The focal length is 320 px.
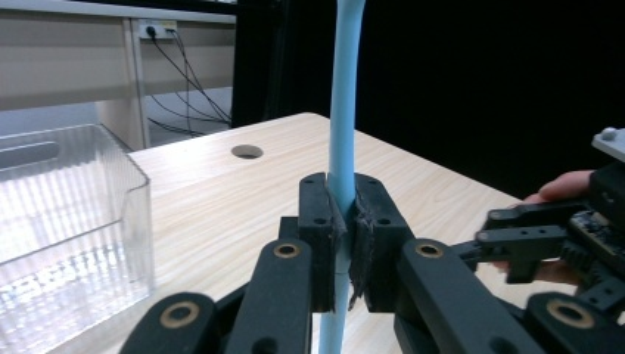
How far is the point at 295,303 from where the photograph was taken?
0.056m

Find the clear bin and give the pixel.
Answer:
(70, 221)

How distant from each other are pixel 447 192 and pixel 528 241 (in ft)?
1.007

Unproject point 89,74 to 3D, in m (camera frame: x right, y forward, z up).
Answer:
(-0.944, 1.341, 0.434)

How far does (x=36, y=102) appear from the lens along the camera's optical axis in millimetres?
1263

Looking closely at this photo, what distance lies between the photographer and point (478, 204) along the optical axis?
471mm

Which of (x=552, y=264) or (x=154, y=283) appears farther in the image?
(x=154, y=283)

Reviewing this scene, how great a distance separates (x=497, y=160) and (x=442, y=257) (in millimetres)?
1043

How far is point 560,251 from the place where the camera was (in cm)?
19.0

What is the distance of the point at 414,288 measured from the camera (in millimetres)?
64

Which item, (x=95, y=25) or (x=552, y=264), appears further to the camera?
(x=95, y=25)

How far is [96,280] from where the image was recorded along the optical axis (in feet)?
0.688

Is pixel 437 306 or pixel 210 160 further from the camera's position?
pixel 210 160

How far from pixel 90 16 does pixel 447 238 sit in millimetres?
1519

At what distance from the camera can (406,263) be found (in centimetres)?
6.9

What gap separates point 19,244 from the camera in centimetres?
24.3

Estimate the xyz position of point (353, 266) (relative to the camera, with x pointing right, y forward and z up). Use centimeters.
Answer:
(1.2, 9.2, -2.6)

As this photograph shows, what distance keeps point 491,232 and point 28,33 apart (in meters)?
1.580
